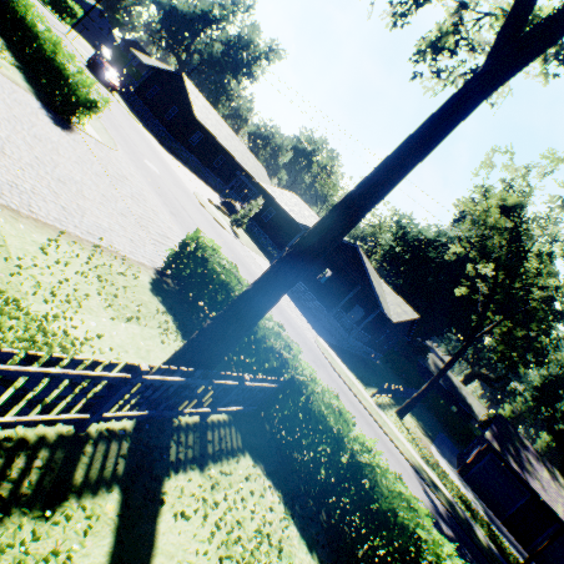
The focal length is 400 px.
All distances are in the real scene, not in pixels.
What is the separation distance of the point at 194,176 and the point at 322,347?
81.5ft

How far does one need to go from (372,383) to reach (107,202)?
2397 cm

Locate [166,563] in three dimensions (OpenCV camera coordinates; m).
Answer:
(-1.45, 3.55, 5.43)

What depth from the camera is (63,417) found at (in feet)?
17.7

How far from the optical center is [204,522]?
6376 millimetres

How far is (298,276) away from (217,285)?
5.03 meters

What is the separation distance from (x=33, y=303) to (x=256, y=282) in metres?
3.78

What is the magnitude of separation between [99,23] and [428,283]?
69417 millimetres

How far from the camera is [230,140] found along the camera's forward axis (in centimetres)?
5004

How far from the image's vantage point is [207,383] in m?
7.41

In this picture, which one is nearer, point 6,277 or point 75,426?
point 75,426

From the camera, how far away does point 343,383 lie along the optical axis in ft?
74.2

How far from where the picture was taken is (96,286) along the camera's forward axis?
9156 mm

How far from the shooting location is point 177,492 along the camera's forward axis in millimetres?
6491

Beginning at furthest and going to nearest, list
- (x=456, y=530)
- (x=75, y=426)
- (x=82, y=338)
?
(x=456, y=530) > (x=82, y=338) > (x=75, y=426)

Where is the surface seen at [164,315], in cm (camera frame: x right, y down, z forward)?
(-308, 83, 1081)

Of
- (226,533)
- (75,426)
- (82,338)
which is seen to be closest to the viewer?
(75,426)

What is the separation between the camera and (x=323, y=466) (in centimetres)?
937

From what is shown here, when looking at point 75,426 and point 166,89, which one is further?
point 166,89

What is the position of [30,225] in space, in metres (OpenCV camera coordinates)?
(-5.42, -1.27, 8.86)

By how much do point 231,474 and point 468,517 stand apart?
64.3ft

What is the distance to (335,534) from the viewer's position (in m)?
9.34
